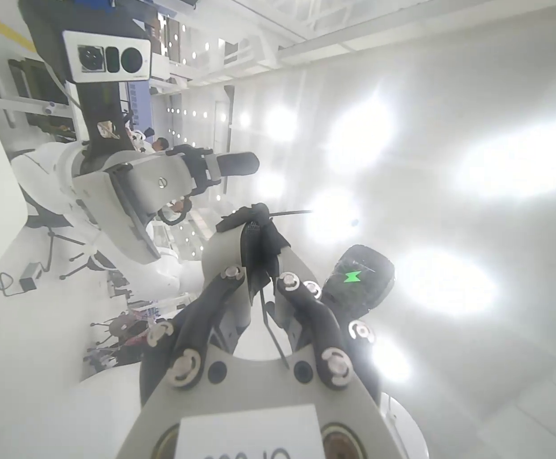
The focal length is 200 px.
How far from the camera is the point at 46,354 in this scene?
185.7cm

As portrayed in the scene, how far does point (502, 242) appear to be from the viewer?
281.6cm

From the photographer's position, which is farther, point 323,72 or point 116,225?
point 323,72

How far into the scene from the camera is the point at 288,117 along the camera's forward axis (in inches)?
190.60

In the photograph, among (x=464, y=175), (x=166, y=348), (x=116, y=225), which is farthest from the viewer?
(x=464, y=175)

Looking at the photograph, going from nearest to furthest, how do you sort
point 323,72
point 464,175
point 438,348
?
point 464,175
point 438,348
point 323,72

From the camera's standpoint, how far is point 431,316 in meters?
3.397

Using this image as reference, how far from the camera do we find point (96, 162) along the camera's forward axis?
0.186m

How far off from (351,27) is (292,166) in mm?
2668

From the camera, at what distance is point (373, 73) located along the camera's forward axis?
382.7 cm

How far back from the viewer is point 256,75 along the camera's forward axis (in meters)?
5.326

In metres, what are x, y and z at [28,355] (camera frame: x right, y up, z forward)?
(-2.230, -1.120, 1.629)

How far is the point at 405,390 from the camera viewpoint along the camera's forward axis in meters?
3.754

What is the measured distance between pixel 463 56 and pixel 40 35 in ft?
15.609

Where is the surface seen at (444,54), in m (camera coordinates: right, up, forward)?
(2.539, 2.694, 3.252)

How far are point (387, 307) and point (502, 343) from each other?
1376mm

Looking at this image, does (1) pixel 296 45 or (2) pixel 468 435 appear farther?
(1) pixel 296 45

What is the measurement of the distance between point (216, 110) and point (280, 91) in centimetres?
225.8

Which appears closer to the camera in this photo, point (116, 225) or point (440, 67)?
point (116, 225)

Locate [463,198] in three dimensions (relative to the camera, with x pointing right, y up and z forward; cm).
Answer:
(264.8, 44.4, 304.6)

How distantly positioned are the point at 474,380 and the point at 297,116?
5.708 meters

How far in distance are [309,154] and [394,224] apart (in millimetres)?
2316

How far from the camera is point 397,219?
3.629 meters
